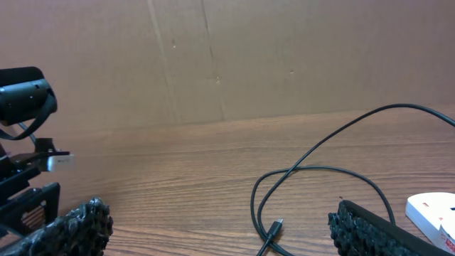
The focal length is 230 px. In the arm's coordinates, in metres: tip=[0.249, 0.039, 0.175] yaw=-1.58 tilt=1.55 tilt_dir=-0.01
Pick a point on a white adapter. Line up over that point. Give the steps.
White adapter: pixel (430, 206)
Spot straight below the gripper: below the picture
Offset right in the picture ≈ 0.213 m
Offset up in the picture ≈ 0.131 m
Picture right, in the arm's axes = (cos(yaw), sin(yaw)) = (cos(-1.58), sin(-1.58)) = (-0.009, -1.000)
Picture up, in the arm's axes = (-sin(yaw), cos(yaw)) = (1.000, -0.009)
Move = offset right × picture right + offset up × picture up = 0.213 × (-0.009, -1.000) + 0.131 × (1.000, -0.009) = (0.129, -0.214) m
New position = tip + move = (0.249, 0.039) + (0.129, -0.214) = (0.378, -0.175) m
Length of the move = √(0.129² + (-0.214)²) = 0.250 m
Lined up before moving (within 0.02 m)? 0.250 ≥ 0.02, so no
